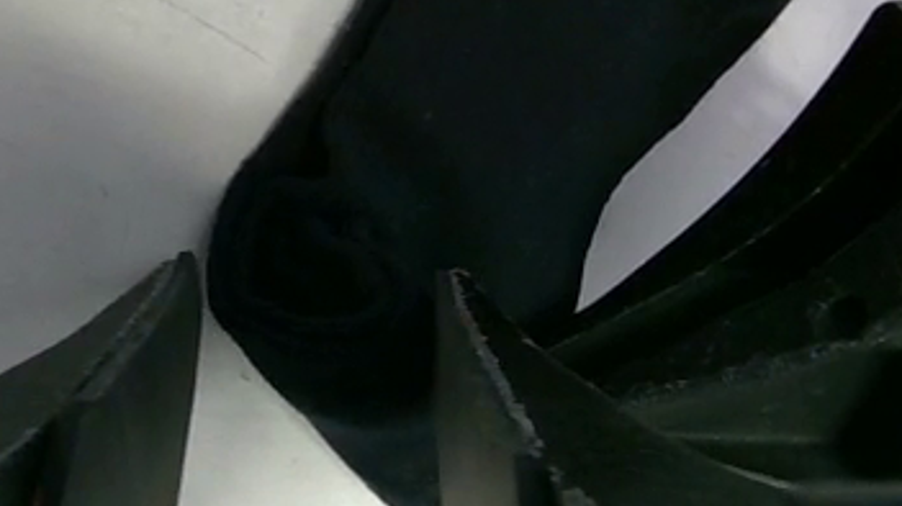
What's the straight-line gap from fingertip to the socks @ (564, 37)? Tell me briefly.
Answer:
Something like 6.9 cm.
